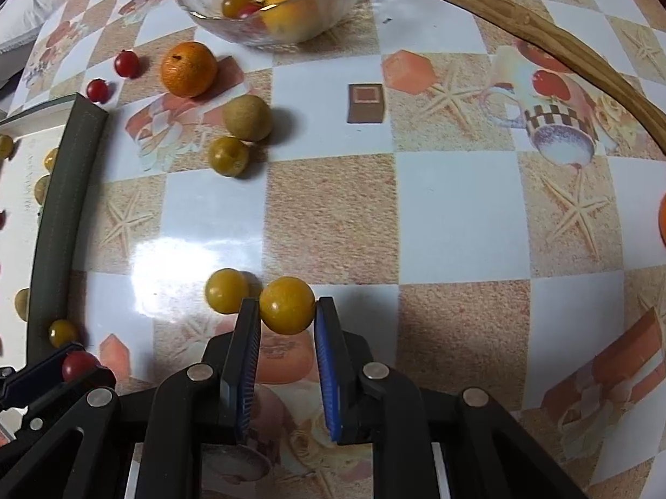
Which object has the smaller footprint in reality, the orange seen at column 189, row 67 or the yellow fruit seen at column 288, row 299?
yellow fruit
To get the patterned checked cloth seen at column 516, row 274 to the orange seen at column 189, row 67, which way does it have to go in the frame: down or up?
up
The orange seen at column 189, row 67 is fixed in place. Closer to the camera or farther from it: which way does the yellow fruit seen at column 288, row 299 have to go to reach it?
farther
Considering only the vertical axis of the image, is the orange seen at column 189, row 67 down or up from the yellow fruit seen at column 288, row 299?
up
